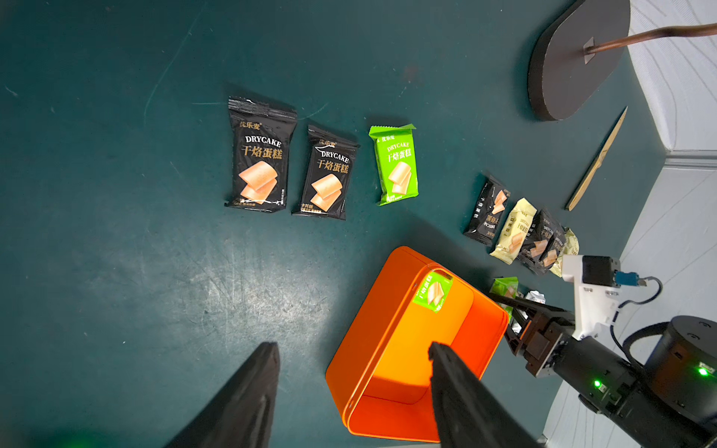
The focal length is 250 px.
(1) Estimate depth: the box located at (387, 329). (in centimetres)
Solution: The camera is 24.8 cm from the box located at (387, 329).
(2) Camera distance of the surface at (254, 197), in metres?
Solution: 0.202 m from the camera.
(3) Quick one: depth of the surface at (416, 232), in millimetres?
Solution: Approximately 305 mm.
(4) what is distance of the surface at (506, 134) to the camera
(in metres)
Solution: The surface at (506, 134) sits about 0.336 m away.
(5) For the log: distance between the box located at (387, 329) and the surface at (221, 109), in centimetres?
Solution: ~23.3 cm
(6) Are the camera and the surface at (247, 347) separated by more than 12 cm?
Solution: Yes
